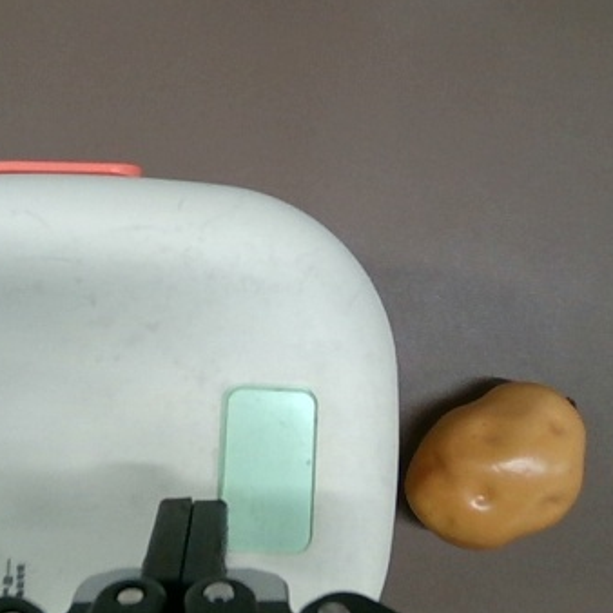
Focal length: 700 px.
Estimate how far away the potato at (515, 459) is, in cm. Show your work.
Physical size ≈ 8.9 cm
Endpoints: (413, 511), (582, 426)
Apparent size = sqrt((582 - 413)^2 + (511 - 426)^2) = 189 px
Depth = focal length * physical size / apparent size = 700 * 8.9 / 189 = 33.0 cm
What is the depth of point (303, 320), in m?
0.195
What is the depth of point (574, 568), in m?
0.366
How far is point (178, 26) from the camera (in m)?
0.391
